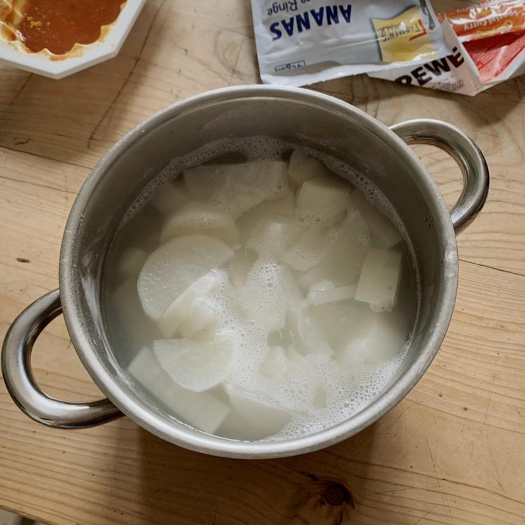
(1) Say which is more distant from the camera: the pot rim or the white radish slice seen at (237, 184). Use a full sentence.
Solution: Of the pot rim and the white radish slice seen at (237, 184), the one sitting further away is the white radish slice.
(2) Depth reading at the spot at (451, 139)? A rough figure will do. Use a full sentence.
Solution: From the viewpoint of this photo, the spot at (451, 139) is 47 cm away.
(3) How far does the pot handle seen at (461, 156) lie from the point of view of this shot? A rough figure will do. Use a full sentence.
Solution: The distance from the camera to the pot handle seen at (461, 156) comes out to 47 cm.
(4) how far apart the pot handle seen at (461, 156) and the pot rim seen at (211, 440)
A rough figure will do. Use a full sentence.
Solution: The real-world distance between the pot handle seen at (461, 156) and the pot rim seen at (211, 440) is approximately 21 cm.
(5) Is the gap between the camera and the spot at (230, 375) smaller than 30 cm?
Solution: No
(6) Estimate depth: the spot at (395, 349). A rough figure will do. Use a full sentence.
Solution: The spot at (395, 349) sits 49 cm from the camera.
